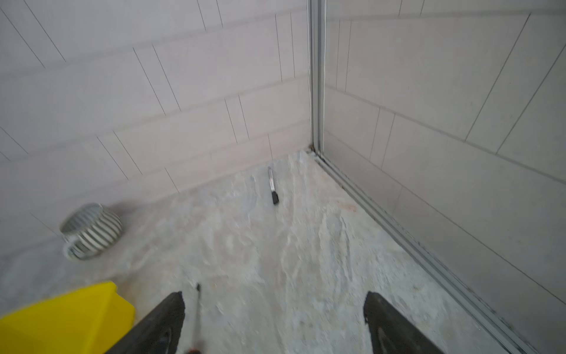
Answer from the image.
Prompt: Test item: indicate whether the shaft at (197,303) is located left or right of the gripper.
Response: left

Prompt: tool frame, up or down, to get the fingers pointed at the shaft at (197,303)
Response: down

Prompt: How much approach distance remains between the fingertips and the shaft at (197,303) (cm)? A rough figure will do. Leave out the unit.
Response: 15

